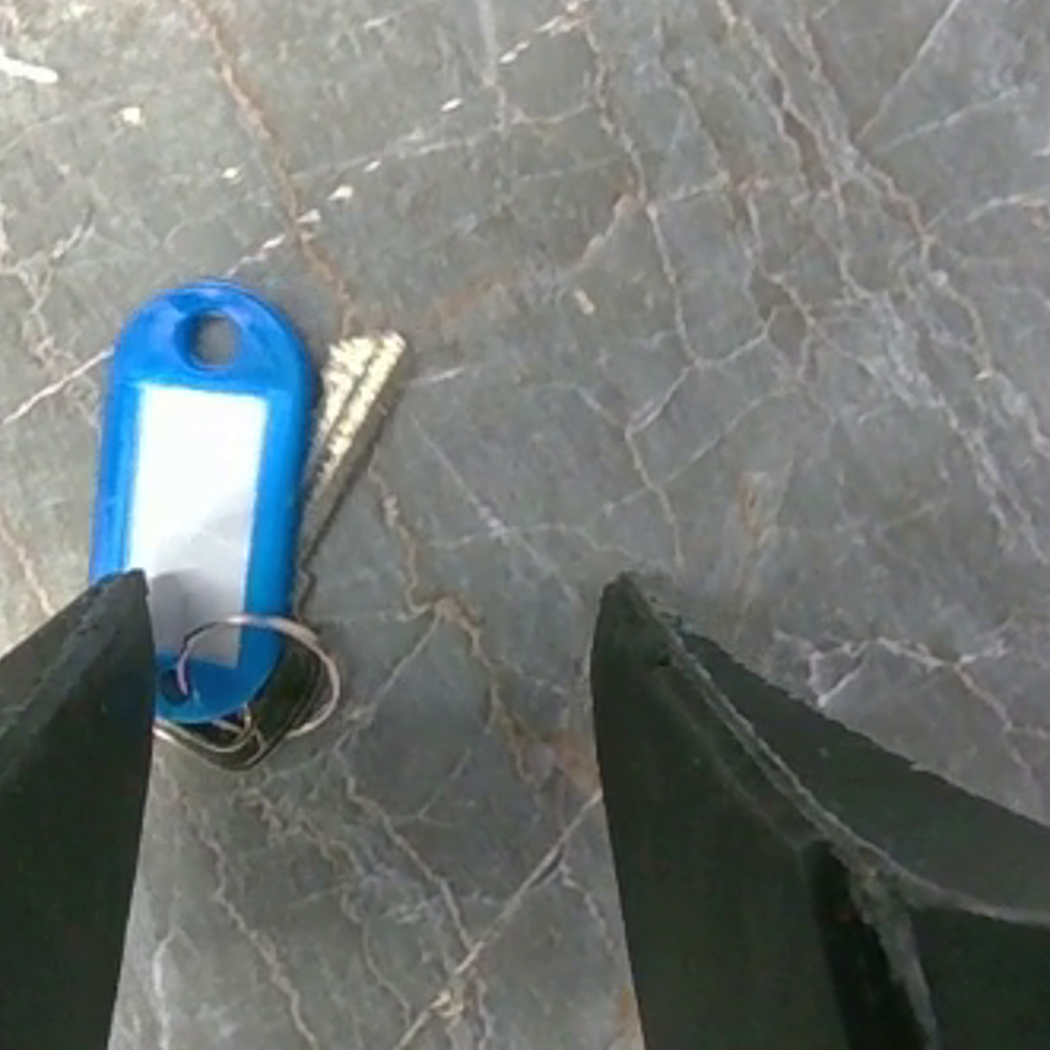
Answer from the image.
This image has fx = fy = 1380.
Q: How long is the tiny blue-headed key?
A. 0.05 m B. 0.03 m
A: A
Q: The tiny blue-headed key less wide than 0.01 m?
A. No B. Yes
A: A
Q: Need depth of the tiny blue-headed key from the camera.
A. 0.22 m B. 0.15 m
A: B
